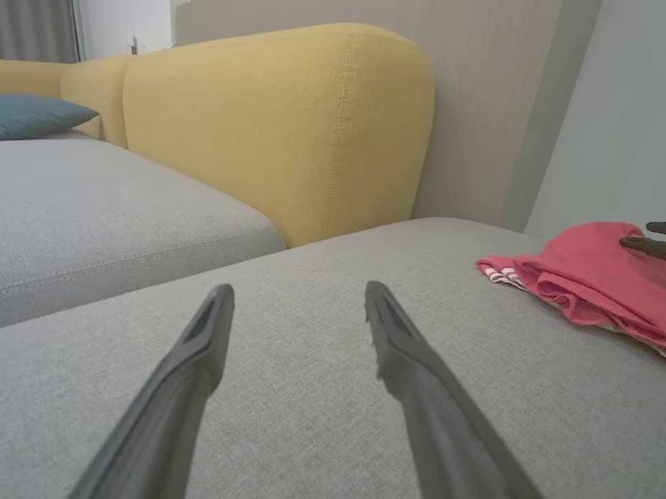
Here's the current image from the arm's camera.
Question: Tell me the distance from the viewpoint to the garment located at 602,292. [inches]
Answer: Relative to the camera, the garment located at 602,292 sits at a depth of 12.2 inches.

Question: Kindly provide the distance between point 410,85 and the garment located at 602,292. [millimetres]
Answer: The distance from point 410,85 to the garment located at 602,292 is 474 millimetres.

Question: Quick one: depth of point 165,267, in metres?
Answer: Point 165,267 is at a depth of 0.449 metres.

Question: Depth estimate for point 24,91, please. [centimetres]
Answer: Point 24,91 lies at roughly 184.9 centimetres from the camera.

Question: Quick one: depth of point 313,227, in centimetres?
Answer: The camera is separated from point 313,227 by 63.9 centimetres.

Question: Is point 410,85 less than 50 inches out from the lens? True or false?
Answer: True

